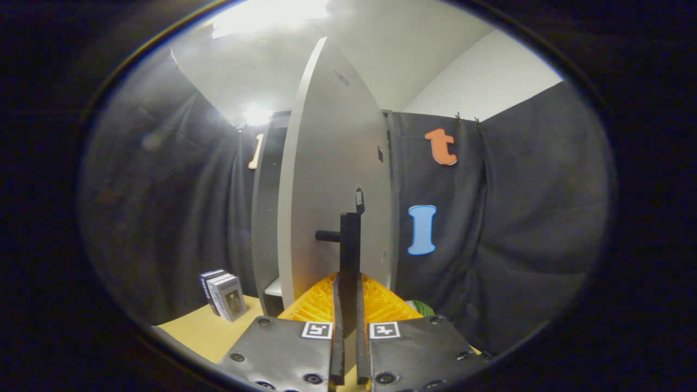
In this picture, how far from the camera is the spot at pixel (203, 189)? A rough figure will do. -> 30 inches
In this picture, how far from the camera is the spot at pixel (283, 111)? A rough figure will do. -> 19 inches
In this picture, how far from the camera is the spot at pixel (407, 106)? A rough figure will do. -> 92 inches
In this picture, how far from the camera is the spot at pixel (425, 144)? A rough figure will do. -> 38 inches
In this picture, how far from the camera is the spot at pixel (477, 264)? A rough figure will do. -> 33 inches
